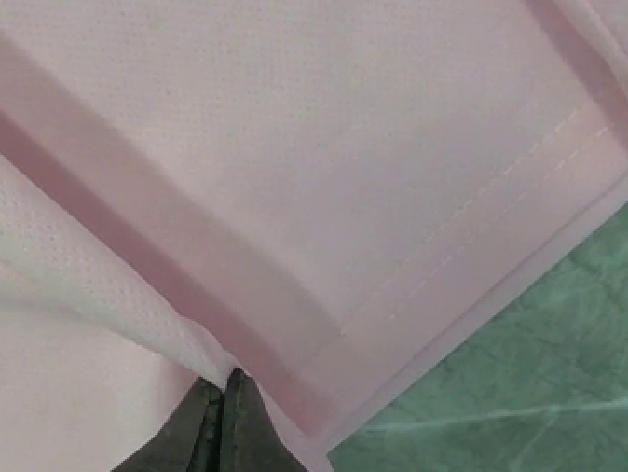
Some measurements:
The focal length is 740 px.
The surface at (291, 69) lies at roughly 15.1 centimeters from the camera.
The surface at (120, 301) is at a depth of 14.0 centimeters.
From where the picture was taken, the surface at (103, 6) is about 14.3 centimeters away.
